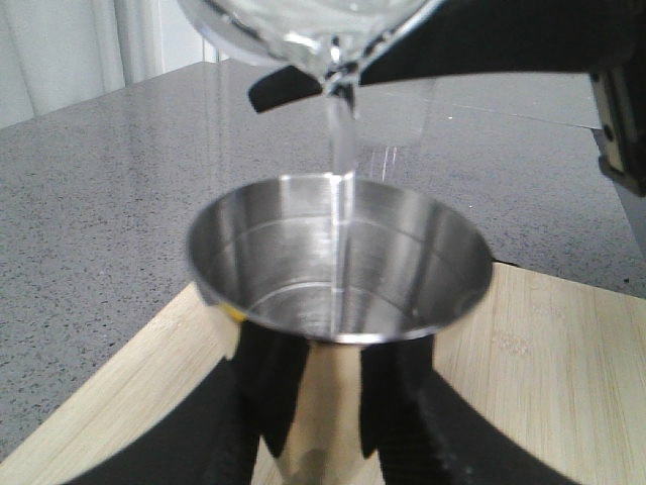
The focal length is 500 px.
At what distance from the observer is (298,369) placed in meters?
0.069

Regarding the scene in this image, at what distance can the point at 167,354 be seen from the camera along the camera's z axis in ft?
0.826

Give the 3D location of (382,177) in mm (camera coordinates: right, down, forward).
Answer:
(60, -46, 510)

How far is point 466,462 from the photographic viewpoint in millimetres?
62

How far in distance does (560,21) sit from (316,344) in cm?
6.8

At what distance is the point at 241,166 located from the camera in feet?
1.644

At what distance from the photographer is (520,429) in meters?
0.232

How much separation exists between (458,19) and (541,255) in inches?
13.96

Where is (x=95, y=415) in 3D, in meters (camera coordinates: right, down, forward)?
(-0.099, 0.084, 0.218)

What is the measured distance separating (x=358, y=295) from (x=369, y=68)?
49mm

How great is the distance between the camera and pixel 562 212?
474mm

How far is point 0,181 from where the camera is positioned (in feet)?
1.409

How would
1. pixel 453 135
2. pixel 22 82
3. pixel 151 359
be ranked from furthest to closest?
pixel 453 135 > pixel 22 82 > pixel 151 359

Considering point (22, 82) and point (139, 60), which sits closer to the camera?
point (22, 82)

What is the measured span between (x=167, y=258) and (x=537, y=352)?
24.6 cm

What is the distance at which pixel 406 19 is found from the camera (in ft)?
0.276

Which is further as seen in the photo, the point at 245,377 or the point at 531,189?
the point at 531,189

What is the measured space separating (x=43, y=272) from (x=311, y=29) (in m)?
0.314

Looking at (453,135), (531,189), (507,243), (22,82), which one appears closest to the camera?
(507,243)

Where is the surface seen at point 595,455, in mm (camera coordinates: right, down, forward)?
(120, 103, 222)

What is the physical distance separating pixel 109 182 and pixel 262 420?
16.05 inches

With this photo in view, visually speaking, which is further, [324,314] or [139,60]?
[139,60]

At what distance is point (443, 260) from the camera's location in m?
0.104
